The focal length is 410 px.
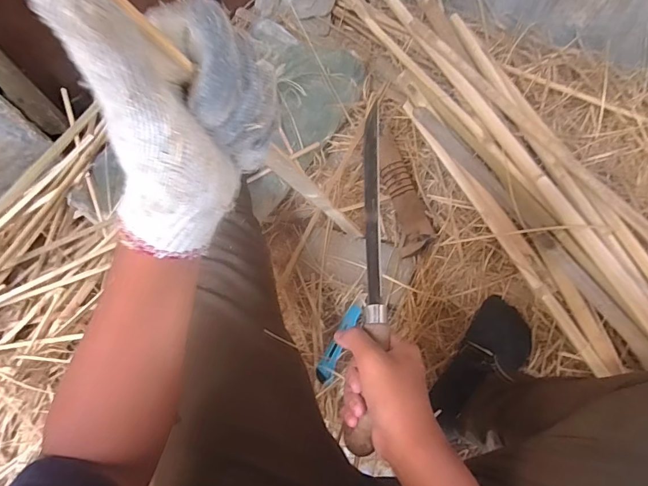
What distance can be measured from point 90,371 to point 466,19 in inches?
39.62

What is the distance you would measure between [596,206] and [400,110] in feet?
1.38

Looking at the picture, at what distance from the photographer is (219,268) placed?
0.53 meters

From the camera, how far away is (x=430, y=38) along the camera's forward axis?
80.0 cm

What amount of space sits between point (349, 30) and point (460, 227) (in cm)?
60.9

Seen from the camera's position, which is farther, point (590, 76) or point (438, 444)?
point (590, 76)

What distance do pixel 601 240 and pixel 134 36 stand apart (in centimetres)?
68.0

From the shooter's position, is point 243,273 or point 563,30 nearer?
point 243,273

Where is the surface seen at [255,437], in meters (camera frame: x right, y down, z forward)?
(-0.069, 0.197, 0.412)

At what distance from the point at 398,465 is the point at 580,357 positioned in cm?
41.5

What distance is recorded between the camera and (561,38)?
788mm

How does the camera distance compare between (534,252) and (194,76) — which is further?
(534,252)

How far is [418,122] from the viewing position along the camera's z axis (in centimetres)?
80.4

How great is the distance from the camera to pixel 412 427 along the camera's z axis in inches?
12.87

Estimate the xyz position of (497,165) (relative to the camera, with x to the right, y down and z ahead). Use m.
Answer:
(0.307, -0.137, 0.712)

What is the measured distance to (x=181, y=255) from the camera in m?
0.24

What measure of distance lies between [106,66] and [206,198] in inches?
3.18

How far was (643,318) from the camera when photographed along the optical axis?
0.56 m

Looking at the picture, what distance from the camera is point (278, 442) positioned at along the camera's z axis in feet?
1.34

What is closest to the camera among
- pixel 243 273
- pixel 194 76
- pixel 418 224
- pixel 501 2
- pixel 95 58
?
pixel 95 58

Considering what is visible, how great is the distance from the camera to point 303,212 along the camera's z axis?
2.645ft

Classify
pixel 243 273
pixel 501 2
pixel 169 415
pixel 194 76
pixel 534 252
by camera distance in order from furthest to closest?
pixel 501 2
pixel 534 252
pixel 243 273
pixel 169 415
pixel 194 76

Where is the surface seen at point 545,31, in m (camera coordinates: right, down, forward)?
(0.443, -0.421, 0.804)
